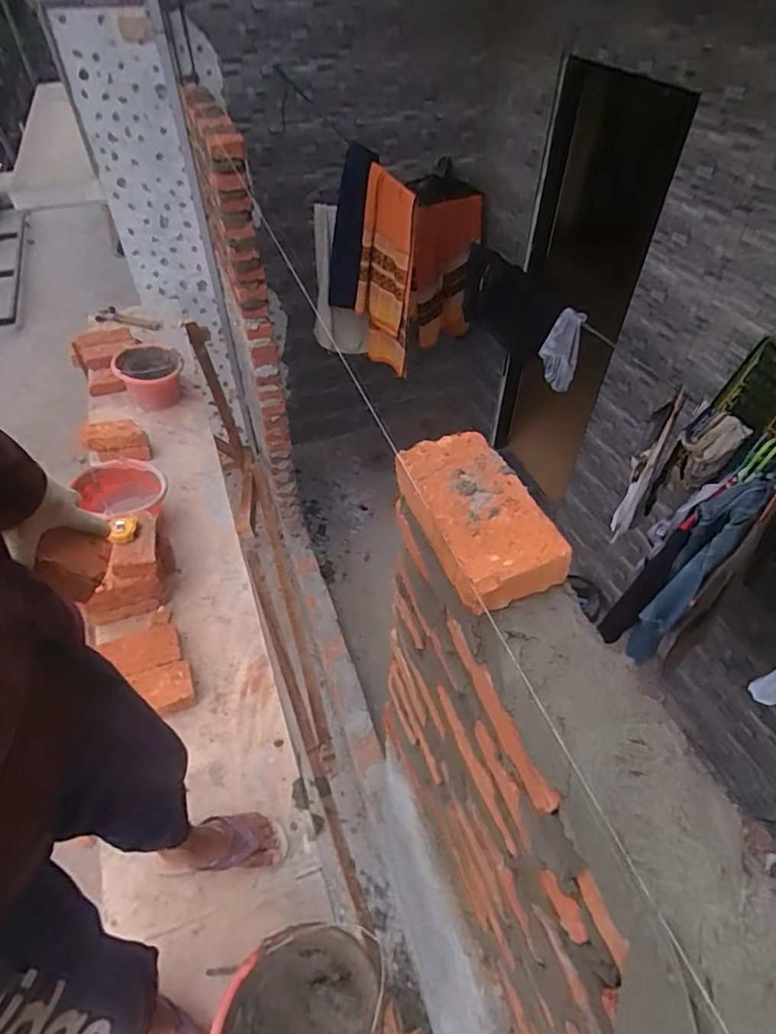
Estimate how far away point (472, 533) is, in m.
0.51
